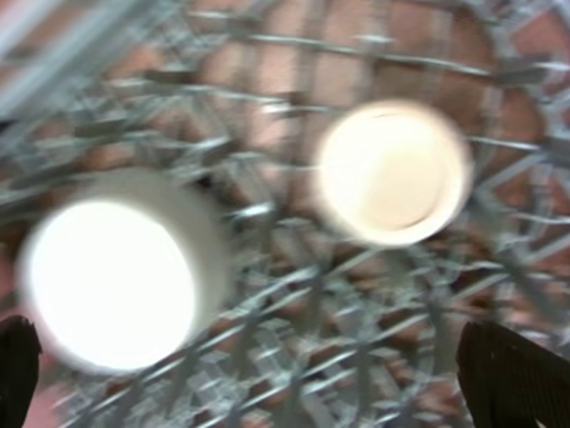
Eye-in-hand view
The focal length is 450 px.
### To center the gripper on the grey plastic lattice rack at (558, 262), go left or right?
It's right for the grey plastic lattice rack.

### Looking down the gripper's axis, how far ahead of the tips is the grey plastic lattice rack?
153 mm in the pointing direction.

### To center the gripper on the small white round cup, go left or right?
I'm going with right.

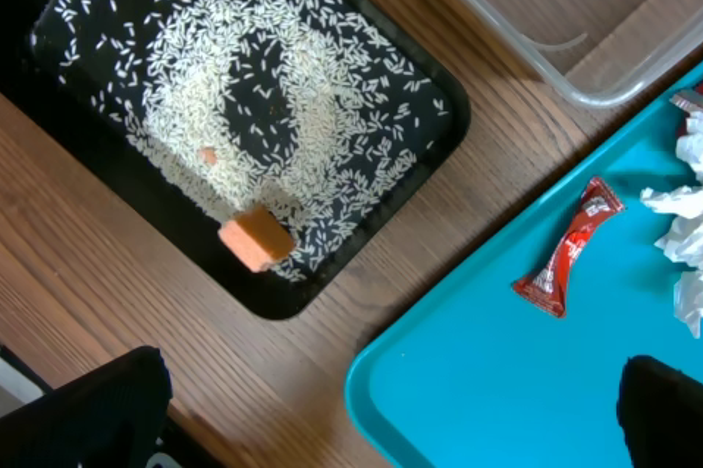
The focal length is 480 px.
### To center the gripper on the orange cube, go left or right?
It's left for the orange cube.

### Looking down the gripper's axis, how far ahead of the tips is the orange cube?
180 mm in the pointing direction.

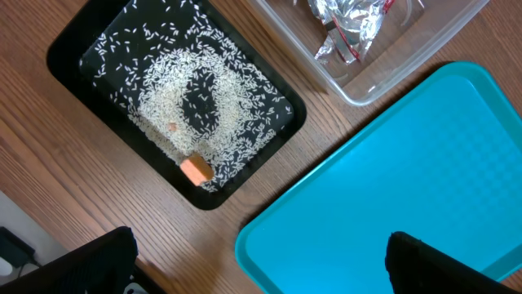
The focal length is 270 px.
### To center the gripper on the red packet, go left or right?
It's right for the red packet.

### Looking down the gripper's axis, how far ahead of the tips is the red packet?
269 mm in the pointing direction.

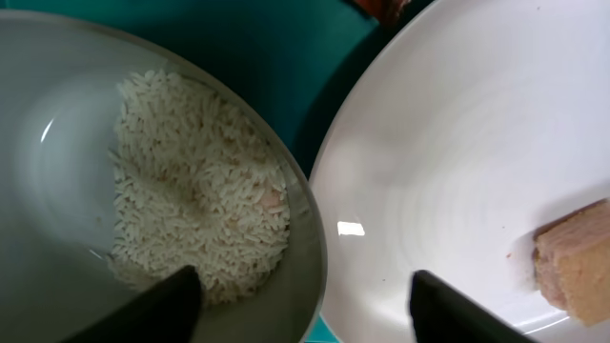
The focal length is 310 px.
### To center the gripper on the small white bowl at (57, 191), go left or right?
It's left for the small white bowl at (57, 191).

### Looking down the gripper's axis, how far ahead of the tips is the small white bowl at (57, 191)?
29 mm in the pointing direction.

